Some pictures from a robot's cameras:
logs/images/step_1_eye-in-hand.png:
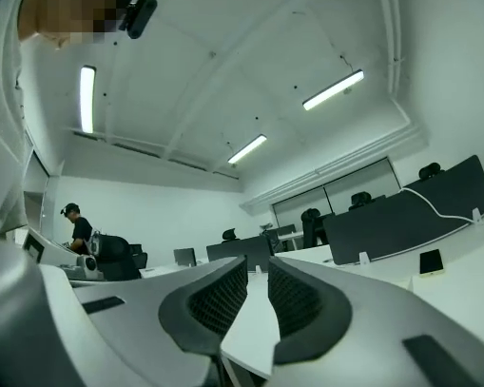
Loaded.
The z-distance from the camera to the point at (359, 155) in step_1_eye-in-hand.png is 2.37 m.
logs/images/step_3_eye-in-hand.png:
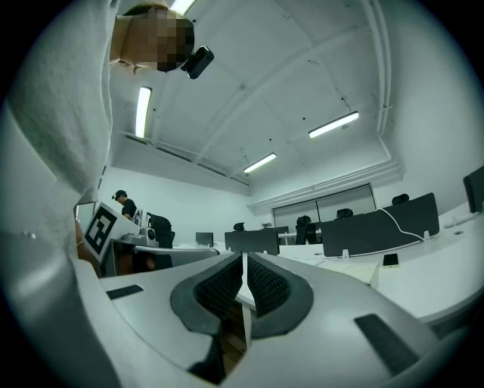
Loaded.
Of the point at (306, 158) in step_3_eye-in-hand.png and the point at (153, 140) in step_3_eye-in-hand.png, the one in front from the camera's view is the point at (153, 140) in step_3_eye-in-hand.png.
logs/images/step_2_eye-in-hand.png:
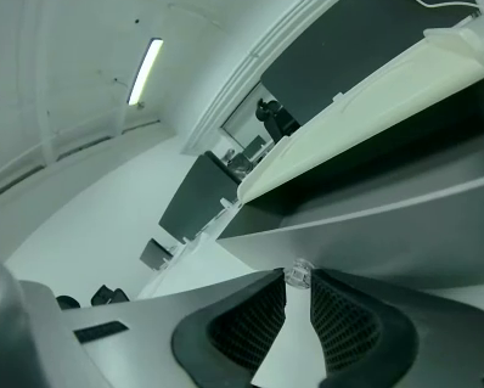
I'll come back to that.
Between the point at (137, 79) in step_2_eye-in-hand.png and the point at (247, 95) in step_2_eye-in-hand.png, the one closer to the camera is the point at (137, 79) in step_2_eye-in-hand.png.
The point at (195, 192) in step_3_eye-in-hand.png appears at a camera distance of 3.44 m.
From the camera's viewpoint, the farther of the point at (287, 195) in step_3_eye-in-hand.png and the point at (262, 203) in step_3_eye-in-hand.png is the point at (262, 203) in step_3_eye-in-hand.png.
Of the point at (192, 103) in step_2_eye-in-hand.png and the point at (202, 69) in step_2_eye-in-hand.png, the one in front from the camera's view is the point at (202, 69) in step_2_eye-in-hand.png.
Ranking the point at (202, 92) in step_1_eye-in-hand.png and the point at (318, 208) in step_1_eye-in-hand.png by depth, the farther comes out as the point at (318, 208) in step_1_eye-in-hand.png.
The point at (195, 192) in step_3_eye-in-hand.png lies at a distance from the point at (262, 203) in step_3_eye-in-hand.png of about 2.40 m.
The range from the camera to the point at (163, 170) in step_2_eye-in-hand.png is 3.77 m.
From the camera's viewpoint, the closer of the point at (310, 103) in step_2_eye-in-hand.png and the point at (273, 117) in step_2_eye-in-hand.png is the point at (310, 103) in step_2_eye-in-hand.png.
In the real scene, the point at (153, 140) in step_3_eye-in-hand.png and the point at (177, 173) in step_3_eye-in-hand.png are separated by 1.19 m, point to point.
